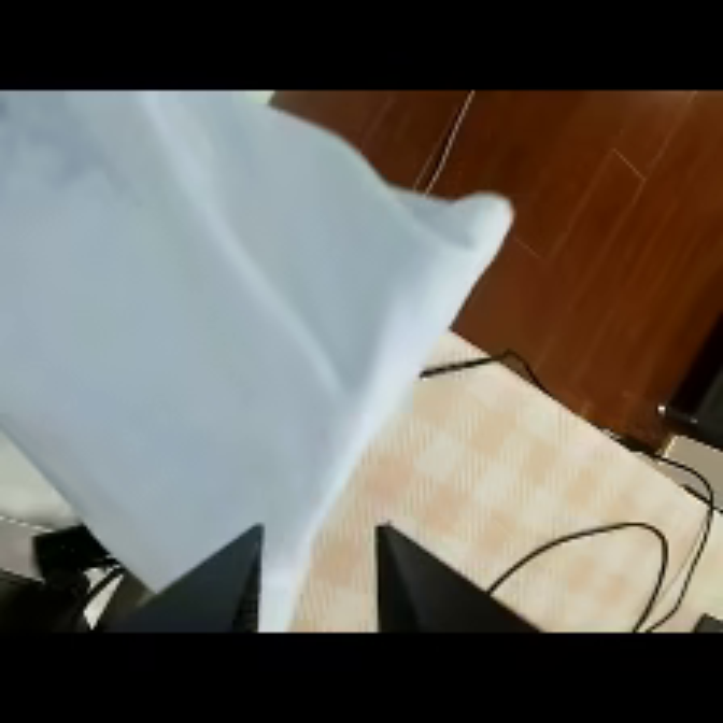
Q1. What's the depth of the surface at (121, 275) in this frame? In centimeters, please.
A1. 33.3

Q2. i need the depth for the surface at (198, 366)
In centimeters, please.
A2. 34.3

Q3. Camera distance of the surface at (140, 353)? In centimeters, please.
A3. 33.8

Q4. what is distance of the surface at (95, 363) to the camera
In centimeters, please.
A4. 33.4

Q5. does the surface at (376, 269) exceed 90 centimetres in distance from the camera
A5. No

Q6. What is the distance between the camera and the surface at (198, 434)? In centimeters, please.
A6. 34.5

